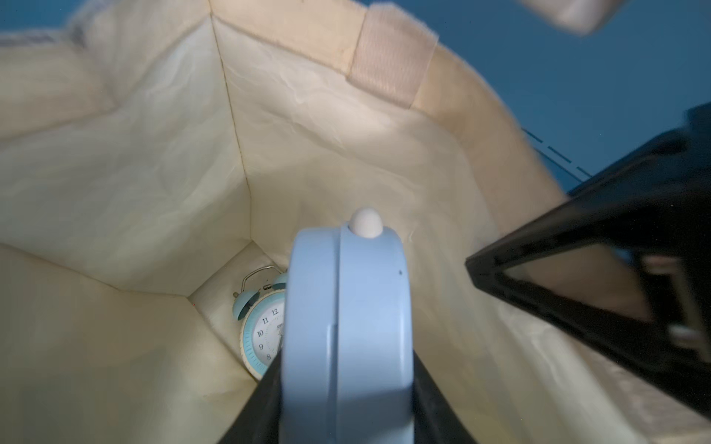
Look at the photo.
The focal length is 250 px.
Is the alarm clock located at (346, 292) less than 110 mm out from the lens? (yes/no)
=> yes
From where this photo was taken, how far away is the point at (384, 234) in mm? Leave out the unit.
=> 95
is the point at (388, 135) closer than 100 mm to the camera
(yes/no)
=> no
How far back from the lens is the point at (183, 405) in mm? Leave out the unit.
=> 201
What distance separates the point at (250, 162) from the camera in mm? Leave out the unit.
=> 224
